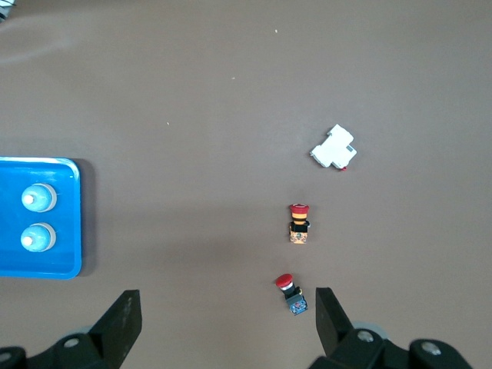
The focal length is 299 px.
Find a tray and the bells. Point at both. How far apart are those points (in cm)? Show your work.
Tray: at (69, 173), depth ≈ 65.3 cm
Bells: at (38, 198), depth ≈ 62.4 cm
Offset in the image plane ≈ 7.3 cm
Depth offset = 65.3 − 62.4 = 2.9 cm
Distance = √(offset in the image plane² + depth offset²) = √(7.3² + 2.9²) = 7.9 cm
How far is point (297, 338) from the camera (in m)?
0.647
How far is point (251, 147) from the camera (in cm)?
62.5
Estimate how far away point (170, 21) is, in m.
0.617
